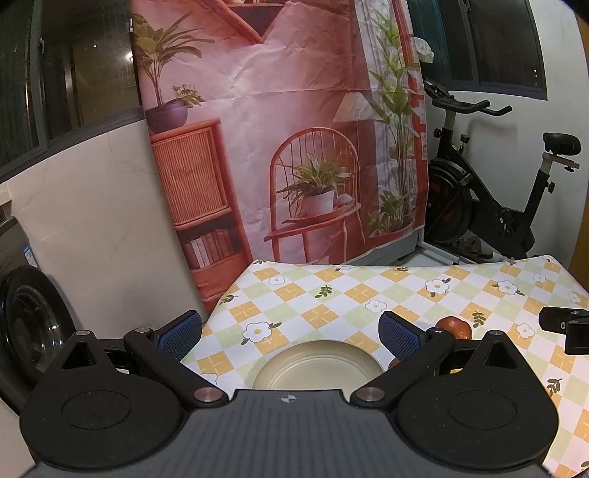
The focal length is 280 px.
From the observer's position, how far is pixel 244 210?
2.919 ft

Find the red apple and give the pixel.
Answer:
(454, 326)

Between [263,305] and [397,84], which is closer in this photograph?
[263,305]

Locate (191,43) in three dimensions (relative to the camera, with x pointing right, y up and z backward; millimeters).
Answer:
(-289, 608, -608)

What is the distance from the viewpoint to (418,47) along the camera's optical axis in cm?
127.2

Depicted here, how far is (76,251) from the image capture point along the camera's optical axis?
0.886 metres

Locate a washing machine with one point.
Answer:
(25, 323)

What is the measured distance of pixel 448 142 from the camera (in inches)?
47.41

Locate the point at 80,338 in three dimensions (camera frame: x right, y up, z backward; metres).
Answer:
(-0.076, -0.033, -0.075)

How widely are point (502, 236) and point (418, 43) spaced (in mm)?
1309

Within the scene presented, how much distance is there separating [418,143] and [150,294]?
146.6 cm

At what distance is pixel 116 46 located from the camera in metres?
0.753

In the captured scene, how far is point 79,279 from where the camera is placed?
92.3 cm

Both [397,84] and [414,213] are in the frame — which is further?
[414,213]

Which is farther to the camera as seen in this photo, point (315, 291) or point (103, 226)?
point (103, 226)

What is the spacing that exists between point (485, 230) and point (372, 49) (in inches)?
41.83

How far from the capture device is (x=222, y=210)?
0.848m

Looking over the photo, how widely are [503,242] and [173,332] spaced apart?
1.519 m

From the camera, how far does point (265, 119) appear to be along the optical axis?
815 millimetres
